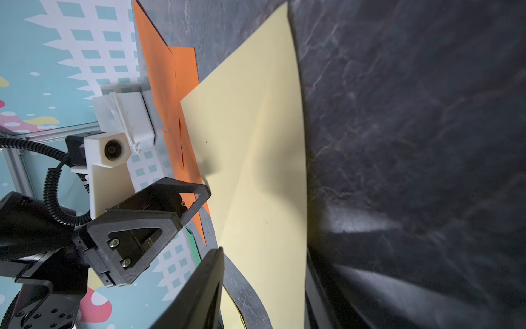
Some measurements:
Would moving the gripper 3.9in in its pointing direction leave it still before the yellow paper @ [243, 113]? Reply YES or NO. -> NO
